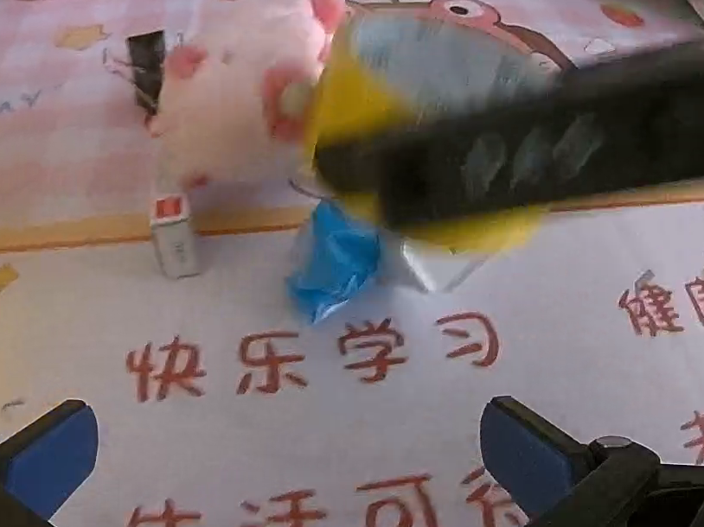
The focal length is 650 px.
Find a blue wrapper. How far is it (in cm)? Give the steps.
Pixel: (340, 249)
Edges: (300, 249), (363, 288)
Size in the image = √((363 - 300)² + (288 - 249)²) = 74 px
Physical size ≈ 2.7 cm
Depth = focal length × physical size / size in the image = 650 × 2.7 / 74 = 23.7 cm
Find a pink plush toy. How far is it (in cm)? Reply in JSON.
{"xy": [239, 89], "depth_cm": 22.0}
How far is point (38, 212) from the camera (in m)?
0.282
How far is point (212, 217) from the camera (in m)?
0.280
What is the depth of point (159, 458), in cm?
20.3
